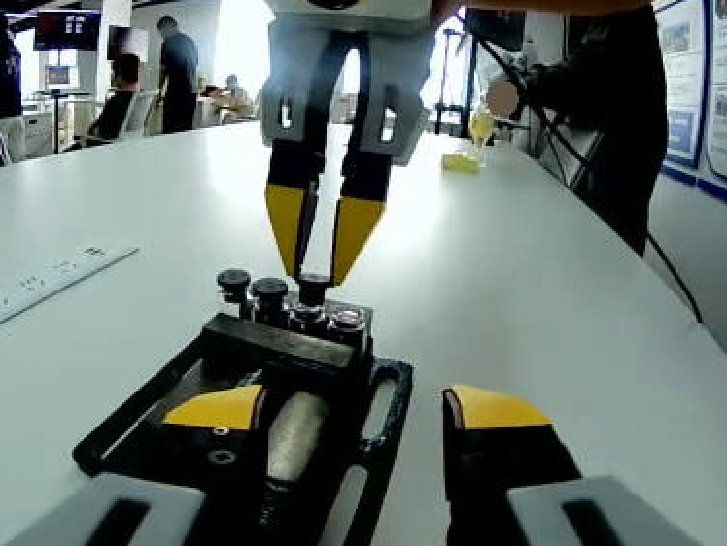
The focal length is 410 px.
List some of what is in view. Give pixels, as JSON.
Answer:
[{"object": "white power strip", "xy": [0, 307]}]

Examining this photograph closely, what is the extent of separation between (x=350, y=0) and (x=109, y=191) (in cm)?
56.2

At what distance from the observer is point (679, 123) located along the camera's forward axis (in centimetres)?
177.2

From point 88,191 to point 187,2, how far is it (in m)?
6.072

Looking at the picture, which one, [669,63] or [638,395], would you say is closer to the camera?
[638,395]

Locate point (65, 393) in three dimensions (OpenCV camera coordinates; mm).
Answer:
(-171, 79, 185)

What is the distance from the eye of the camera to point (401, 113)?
183mm

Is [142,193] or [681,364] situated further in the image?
[142,193]

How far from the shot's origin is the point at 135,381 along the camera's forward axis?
21.2 centimetres

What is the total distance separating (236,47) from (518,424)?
5.997m

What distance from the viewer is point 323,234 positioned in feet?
1.557

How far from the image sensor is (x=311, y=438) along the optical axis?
0.170m

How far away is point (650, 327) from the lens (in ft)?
1.009

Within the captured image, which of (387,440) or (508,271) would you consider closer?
(387,440)

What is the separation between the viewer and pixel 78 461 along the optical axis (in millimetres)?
143

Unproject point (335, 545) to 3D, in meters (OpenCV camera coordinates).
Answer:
(-0.012, 0.113, 0.141)

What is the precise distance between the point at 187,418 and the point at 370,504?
109 mm

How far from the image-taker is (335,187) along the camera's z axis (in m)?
0.681
